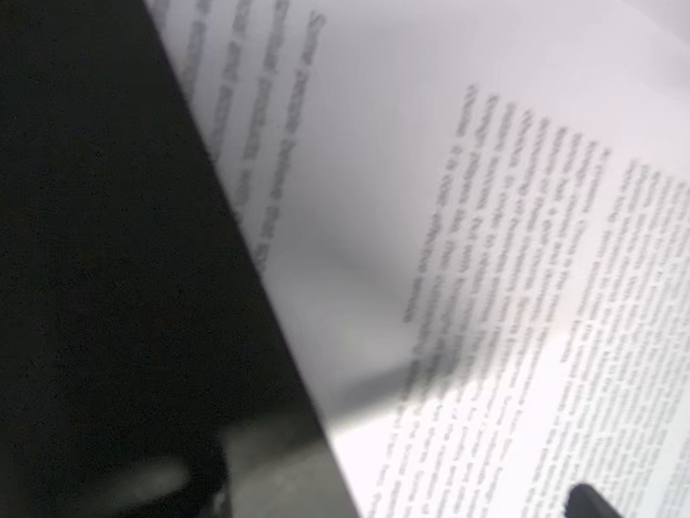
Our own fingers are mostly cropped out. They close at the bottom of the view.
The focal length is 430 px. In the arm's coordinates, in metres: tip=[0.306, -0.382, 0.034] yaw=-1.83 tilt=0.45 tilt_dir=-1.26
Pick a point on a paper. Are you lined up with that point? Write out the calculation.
Paper: at (539, 227)
Spot straight below the gripper: (364, 457)
Gap right in the picture ≈ 0.049 m
Gap up in the picture ≈ 0.054 m
Picture right, in the arm's axes = (cos(yaw), sin(yaw)) = (cos(-1.83), sin(-1.83)) = (-0.256, -0.967)
Picture up, in the arm's axes = (-sin(yaw), cos(yaw)) = (0.967, -0.256)
Move = gap right × picture right + gap up × picture up = 0.049 × (-0.256, -0.967) + 0.054 × (0.967, -0.256) = (0.040, -0.061) m
Goal = tip + move = (0.306, -0.382) + (0.040, -0.061) = (0.346, -0.443) m
Length of the move = √(0.040² + (-0.061)²) = 0.073 m
Lined up (within 0.02 m)? 0.073 ≥ 0.02, so no
